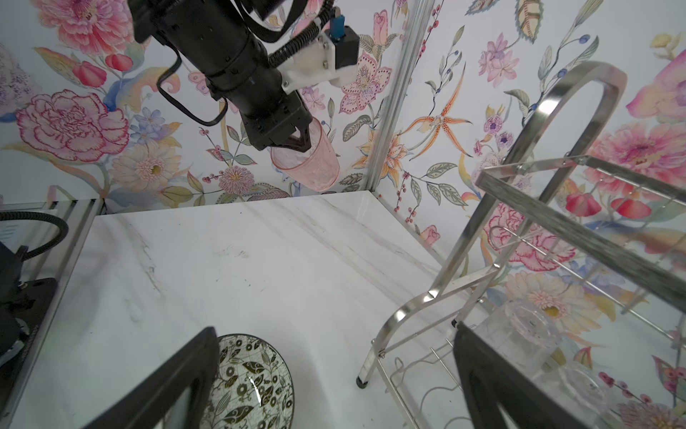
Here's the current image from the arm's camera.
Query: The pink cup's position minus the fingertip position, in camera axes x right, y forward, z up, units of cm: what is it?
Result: (-2.5, 20.4, 9.2)
